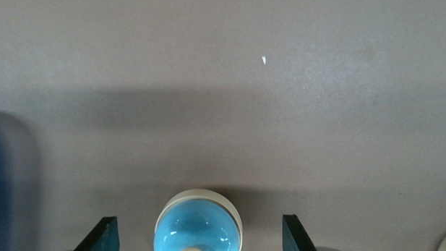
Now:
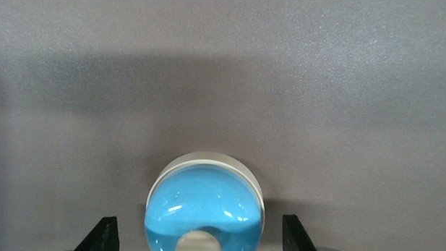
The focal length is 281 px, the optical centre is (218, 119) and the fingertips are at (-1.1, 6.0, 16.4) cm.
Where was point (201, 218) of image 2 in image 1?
[193, 239]
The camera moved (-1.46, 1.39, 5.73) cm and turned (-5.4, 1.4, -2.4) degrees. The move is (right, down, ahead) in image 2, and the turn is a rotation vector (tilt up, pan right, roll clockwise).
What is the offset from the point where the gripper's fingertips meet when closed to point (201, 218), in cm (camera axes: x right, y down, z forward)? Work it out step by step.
In image 1: (193, 239)
Lens distortion: small
With the camera's turn undone = (193, 239) rotated by (5.4, -1.4, 2.4) degrees = (183, 208)
Disparity in x = 183 - 201 = -18 px
Pixels from centre = 183 - 218 = -35 px
Depth = (focal length · move right - pixels from centre · move ahead) / disparity = (281 · (-1.46) - (-35) · 5.73) / (-18) = (-410.26 - (-200.55)) / (-18) = -209.71 / (-18) = 11.7 cm
Right of the camera = (x - centre x) · depth / focal length = (201 - 218) · 11.7 / 281 = -0.7 cm
Down from the camera = (y - centre y) · depth / focal length = (218 - 119) · 11.7 / 281 = 4.1 cm
From the fingertips = (right, down, depth) - fingertips = (-0.7, 4.1, 11.7) - (-1.1, 6.0, 16.4) = (0.4, -1.9, -4.7) cm
Between the fingers? no
